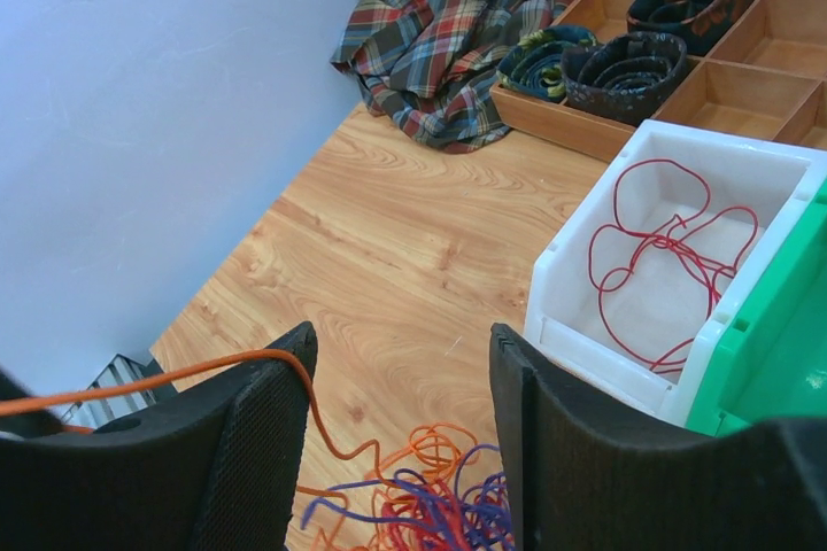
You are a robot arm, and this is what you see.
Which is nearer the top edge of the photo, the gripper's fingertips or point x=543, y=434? the gripper's fingertips
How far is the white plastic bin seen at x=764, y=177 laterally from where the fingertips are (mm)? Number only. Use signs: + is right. 223
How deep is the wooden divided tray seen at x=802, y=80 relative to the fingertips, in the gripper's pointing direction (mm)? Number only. 253
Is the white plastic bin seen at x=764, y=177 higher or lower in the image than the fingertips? higher
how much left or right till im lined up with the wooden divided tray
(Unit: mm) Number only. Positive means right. 277
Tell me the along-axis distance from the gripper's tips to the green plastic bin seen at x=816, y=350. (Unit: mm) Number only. 77
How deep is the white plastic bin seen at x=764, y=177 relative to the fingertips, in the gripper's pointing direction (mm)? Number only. 169
